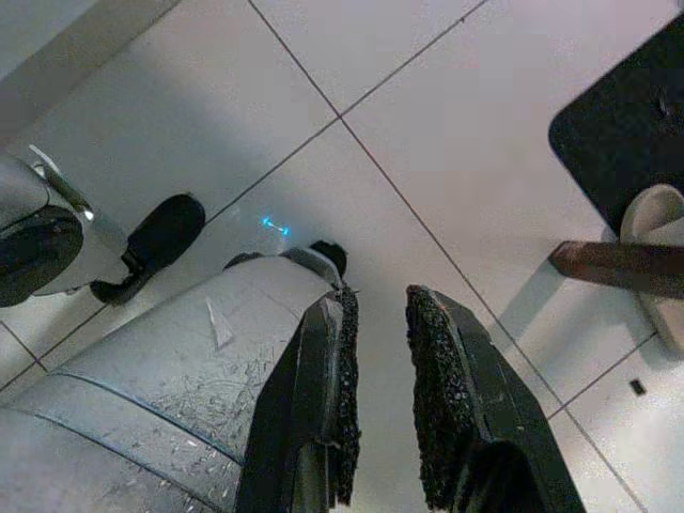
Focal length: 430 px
range to the surface at <326, 301> - 105 millimeters
more remote of the surface at <254, 150> and the surface at <445, 419> - The surface at <254, 150>
depth at the surface at <27, 370> - 616 millimeters
